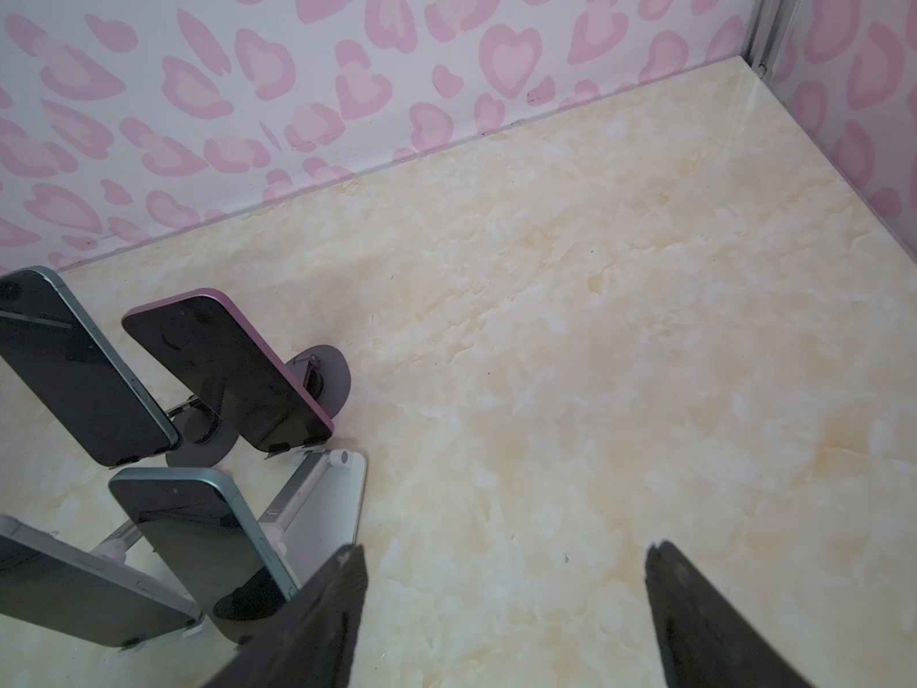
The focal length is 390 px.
With y pointing up, when moving the mouse from the purple phone at (229, 368) to the blue-green phone at (204, 531), is the vertical offset positive or negative?
Answer:
negative
For someone facing the lens head-on, which arm, left or right, could reach the purple phone at (229, 368) without crossing their body?
Answer:
right
Which of the image's two halves, left or right, should you print if you want the blue-green phone at (204, 531) in the print?
Answer:
left
If the robot grabbed at the view's centre and missed the purple phone at (229, 368), on which side of the purple phone at (229, 368) did that attempt land, right or left?
Answer:
right
